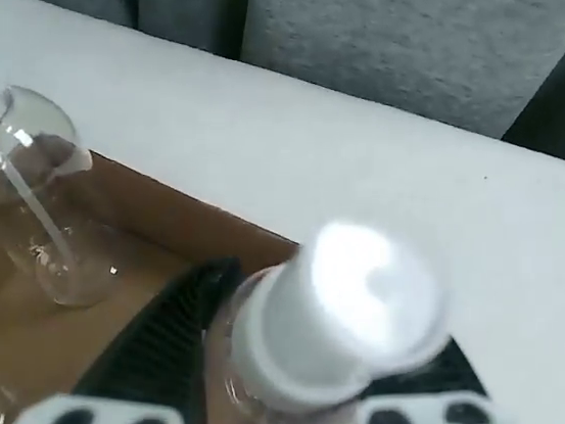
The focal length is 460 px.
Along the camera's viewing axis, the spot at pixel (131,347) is 9 cm out.
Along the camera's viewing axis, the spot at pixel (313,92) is 31 cm out.
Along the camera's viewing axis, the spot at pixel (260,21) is 34 cm out.
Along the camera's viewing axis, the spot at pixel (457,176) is 28 cm out.
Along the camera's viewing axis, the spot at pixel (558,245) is 26 cm out.
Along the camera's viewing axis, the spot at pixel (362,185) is 27 cm out.
